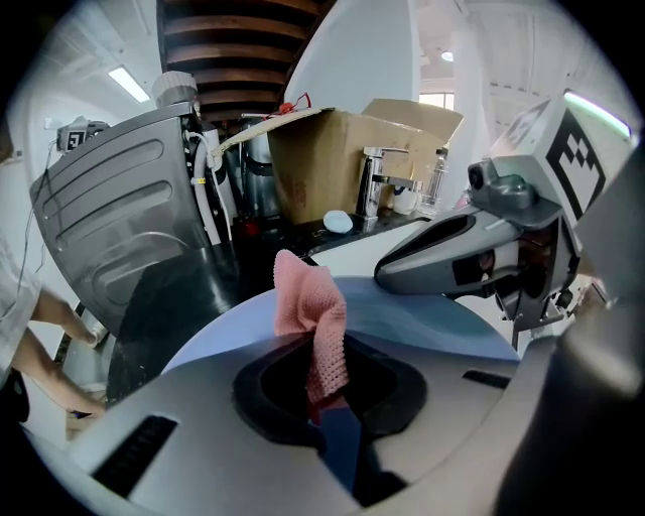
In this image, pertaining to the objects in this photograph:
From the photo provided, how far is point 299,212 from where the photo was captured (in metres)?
0.538

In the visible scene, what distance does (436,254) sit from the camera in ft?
0.281

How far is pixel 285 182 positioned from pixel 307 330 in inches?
22.83

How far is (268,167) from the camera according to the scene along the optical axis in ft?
3.311

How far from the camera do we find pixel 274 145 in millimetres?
504

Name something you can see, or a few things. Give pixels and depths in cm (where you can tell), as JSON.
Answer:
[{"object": "cloth", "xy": [313, 323], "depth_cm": 9.9}, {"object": "plate", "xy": [423, 323]}]

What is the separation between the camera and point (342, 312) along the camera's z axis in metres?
0.096

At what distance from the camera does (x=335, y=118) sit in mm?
258

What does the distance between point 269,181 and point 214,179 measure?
85.7 centimetres

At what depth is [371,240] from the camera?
307 mm

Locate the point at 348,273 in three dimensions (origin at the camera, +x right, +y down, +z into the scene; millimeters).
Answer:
(35, 22, 222)

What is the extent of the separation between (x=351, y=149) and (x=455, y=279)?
1.115ft

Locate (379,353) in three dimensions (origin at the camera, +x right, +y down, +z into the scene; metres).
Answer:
(0.027, 0.046, 0.065)

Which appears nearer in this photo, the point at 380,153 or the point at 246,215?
the point at 380,153

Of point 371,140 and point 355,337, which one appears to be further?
point 371,140

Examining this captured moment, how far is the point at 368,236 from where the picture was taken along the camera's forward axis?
1.043 feet

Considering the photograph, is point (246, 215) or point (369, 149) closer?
point (369, 149)

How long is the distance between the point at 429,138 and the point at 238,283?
0.660 metres
